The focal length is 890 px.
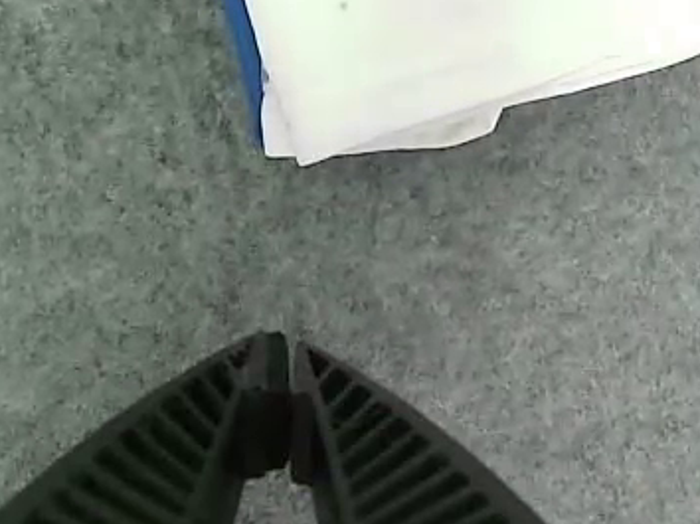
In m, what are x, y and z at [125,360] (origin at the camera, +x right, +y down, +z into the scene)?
(-0.064, 0.028, 0.256)

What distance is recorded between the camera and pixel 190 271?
0.855 ft

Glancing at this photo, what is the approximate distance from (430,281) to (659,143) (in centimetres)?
8.8

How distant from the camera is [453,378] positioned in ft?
0.908

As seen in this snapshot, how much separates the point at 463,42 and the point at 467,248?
0.069 metres

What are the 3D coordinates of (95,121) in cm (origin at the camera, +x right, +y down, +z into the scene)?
(-7.3, -4.0, 25.3)

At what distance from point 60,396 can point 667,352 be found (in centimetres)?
18.7

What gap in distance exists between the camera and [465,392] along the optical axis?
10.93 inches

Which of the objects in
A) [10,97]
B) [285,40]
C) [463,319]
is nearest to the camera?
[285,40]

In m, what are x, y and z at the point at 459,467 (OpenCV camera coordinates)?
(0.013, 0.024, 0.108)

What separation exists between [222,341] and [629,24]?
0.477 ft

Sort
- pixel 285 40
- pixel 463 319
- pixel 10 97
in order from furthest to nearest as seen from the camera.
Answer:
1. pixel 463 319
2. pixel 10 97
3. pixel 285 40

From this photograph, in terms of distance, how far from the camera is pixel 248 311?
0.265 meters

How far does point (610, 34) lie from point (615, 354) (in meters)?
0.104

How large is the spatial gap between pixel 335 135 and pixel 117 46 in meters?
0.076

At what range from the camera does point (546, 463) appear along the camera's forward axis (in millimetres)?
283

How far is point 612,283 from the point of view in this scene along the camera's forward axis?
0.285 meters

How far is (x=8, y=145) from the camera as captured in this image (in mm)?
249

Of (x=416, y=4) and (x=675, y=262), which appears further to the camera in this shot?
(x=675, y=262)

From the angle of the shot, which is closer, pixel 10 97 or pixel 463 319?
pixel 10 97

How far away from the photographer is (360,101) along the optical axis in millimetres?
226

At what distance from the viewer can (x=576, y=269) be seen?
0.928 feet

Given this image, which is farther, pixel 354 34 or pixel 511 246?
pixel 511 246
